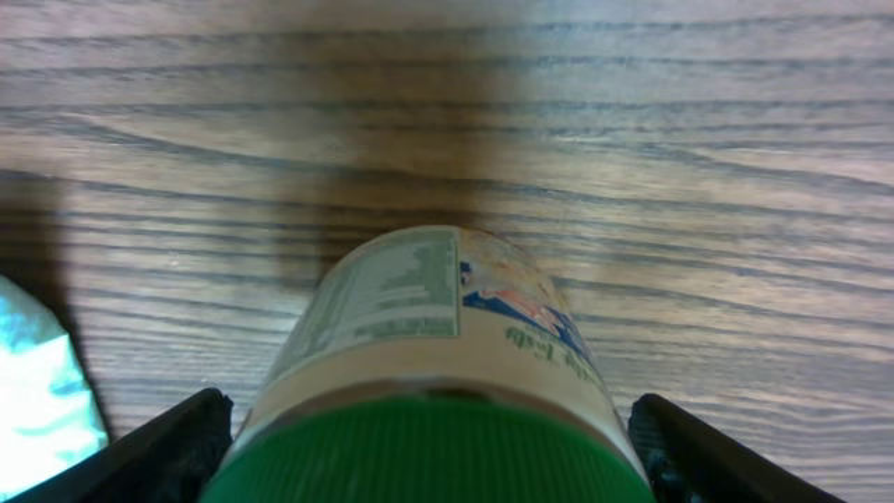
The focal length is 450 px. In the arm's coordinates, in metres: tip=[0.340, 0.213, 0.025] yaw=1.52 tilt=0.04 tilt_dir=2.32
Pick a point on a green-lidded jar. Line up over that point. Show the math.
Green-lidded jar: at (433, 403)
Where the gripper would land: (439, 335)
Offset right in the picture ≈ -0.002 m
Offset up in the picture ≈ 0.030 m, after correcting for the viewing angle (in raw pixels, the point is below the landing spot)
Picture right, in the arm's axes = (cos(yaw), sin(yaw)) = (cos(1.52), sin(1.52)) = (0.051, 0.999)
Picture up, in the arm's axes = (-sin(yaw), cos(yaw)) = (-0.999, 0.051)
Move = offset right × picture right + offset up × picture up = -0.002 × (0.051, 0.999) + 0.030 × (-0.999, 0.051) = (-0.030, 0.000) m
New position = tip + move = (0.340, 0.213) + (-0.030, 0.000) = (0.310, 0.213) m
Distance to move = √((-0.030)² + 0.000²) = 0.030 m
Lined up to begin with (within 0.02 m)? 0.030 ≥ 0.02, so no
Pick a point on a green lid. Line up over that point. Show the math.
Green lid: at (396, 449)
Where the gripper would land: (439, 335)
Offset right in the picture ≈ -0.005 m
Offset up in the picture ≈ 0.028 m, after correcting for the viewing angle (in raw pixels, the point is below the landing spot)
Picture right, in the arm's axes = (cos(yaw), sin(yaw)) = (cos(1.52), sin(1.52)) = (0.051, 0.999)
Picture up, in the arm's axes = (-sin(yaw), cos(yaw)) = (-0.999, 0.051)
Move = offset right × picture right + offset up × picture up = -0.005 × (0.051, 0.999) + 0.028 × (-0.999, 0.051) = (-0.028, -0.004) m
New position = tip + move = (0.340, 0.213) + (-0.028, -0.004) = (0.312, 0.209) m
Distance to move = √((-0.028)² + (-0.004)²) = 0.028 m
Lined up to begin with (within 0.02 m)? 0.028 ≥ 0.02, so no
